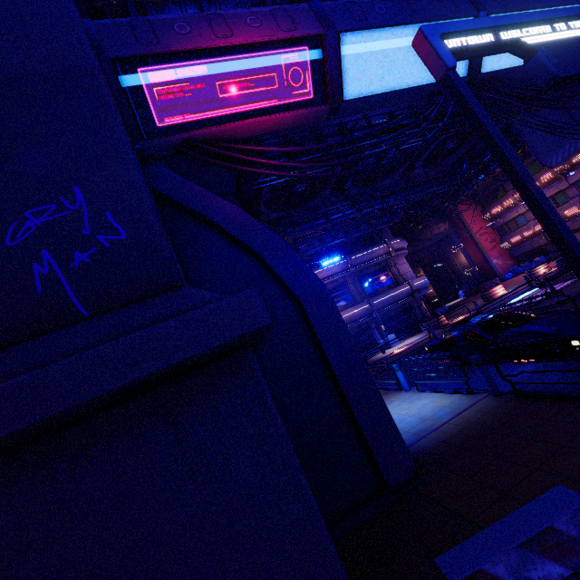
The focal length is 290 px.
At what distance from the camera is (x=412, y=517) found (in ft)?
15.2

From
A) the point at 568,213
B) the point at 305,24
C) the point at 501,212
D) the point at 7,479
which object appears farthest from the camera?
the point at 501,212

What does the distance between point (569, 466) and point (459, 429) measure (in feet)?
8.26

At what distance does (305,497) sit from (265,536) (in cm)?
49

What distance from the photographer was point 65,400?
8.30 ft

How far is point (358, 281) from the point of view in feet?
93.2

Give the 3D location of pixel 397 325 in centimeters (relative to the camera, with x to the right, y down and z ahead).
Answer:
(1033, 344, 2789)

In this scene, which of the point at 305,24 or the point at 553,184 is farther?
the point at 553,184

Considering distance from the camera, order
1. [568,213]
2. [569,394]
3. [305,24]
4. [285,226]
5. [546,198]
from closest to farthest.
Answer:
[546,198], [569,394], [305,24], [285,226], [568,213]

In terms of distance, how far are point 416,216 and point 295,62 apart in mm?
33125

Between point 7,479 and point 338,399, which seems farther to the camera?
point 338,399

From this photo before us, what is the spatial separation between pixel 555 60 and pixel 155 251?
793 centimetres

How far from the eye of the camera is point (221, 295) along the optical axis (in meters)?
3.39

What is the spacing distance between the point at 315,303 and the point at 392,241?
25.5m

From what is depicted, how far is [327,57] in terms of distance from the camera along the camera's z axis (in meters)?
6.90

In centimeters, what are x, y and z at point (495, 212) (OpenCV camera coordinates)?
(2816, -1063, 3978)

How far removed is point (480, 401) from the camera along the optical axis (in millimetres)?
7547

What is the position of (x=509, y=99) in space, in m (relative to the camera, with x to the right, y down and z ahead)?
(7.08, -6.15, 9.34)

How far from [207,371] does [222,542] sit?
1535mm

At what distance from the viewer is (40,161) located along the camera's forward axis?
12.7ft

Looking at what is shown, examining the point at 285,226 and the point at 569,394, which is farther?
the point at 285,226

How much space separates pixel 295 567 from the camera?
8.87 feet

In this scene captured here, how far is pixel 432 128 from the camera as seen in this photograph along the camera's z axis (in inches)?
531
